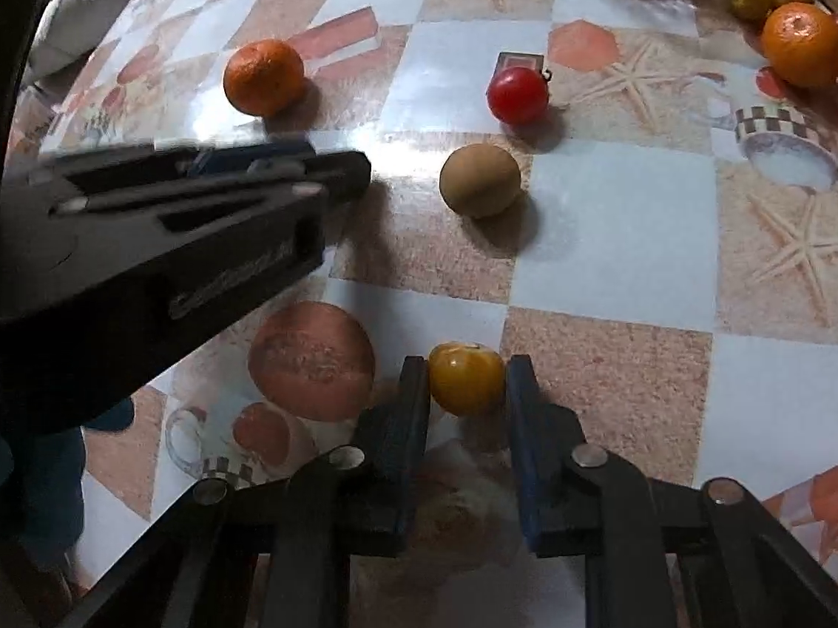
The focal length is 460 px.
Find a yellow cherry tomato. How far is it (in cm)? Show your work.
Location: (465, 373)
Endpoints: (466, 343), (466, 416)
Apparent span = 416 - 343 = 73 px
Physical span ≈ 1.9 cm
Distance = focal length * physical span / apparent span = 460 * 1.9 / 73 = 12.0 cm
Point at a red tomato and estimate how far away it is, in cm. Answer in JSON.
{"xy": [518, 93], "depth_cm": 14.9}
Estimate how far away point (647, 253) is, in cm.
13.6
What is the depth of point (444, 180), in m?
0.145
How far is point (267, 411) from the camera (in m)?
0.145
